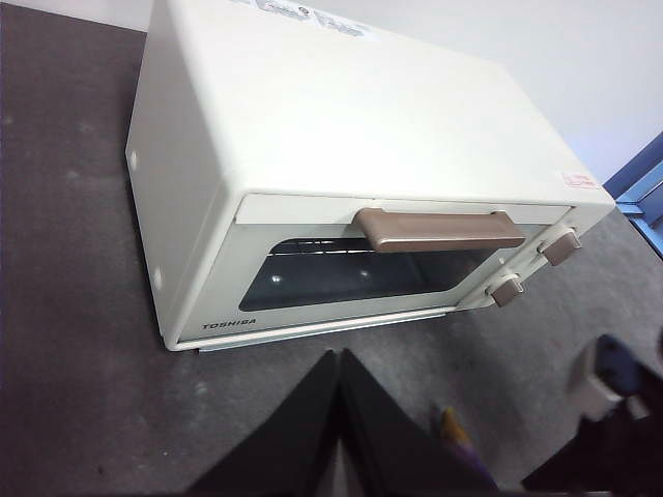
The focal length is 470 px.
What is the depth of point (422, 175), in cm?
30.1
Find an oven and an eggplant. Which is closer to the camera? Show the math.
Oven: pixel (342, 155), depth ≈ 27.5 cm
Eggplant: pixel (456, 440), depth ≈ 41.3 cm
Comparison: 27.5 < 41.3
Answer: oven
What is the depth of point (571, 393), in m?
0.334
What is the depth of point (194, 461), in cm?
33.4
